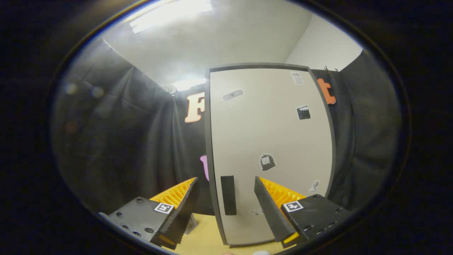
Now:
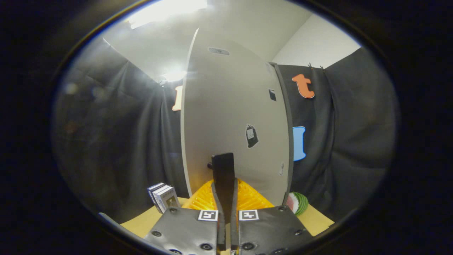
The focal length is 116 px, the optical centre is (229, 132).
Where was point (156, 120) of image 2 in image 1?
[168, 132]
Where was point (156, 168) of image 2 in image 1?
[169, 183]
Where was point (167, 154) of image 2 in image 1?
[181, 169]
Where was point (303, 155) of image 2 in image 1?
hidden
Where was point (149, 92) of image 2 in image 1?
[158, 102]
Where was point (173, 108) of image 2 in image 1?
[186, 120]
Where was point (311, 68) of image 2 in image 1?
[328, 71]
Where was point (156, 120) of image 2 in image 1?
[167, 133]
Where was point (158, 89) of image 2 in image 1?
[167, 99]
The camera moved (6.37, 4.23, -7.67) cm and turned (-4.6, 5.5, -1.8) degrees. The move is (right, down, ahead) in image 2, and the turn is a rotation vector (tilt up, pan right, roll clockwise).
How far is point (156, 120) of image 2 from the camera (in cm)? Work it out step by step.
In image 1: (167, 133)
Lens distortion: too large to triangulate
Depth by eye: about 91.5 cm
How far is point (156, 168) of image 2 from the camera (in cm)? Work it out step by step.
In image 1: (169, 183)
Lens distortion: too large to triangulate
Depth by eye: about 79.2 cm
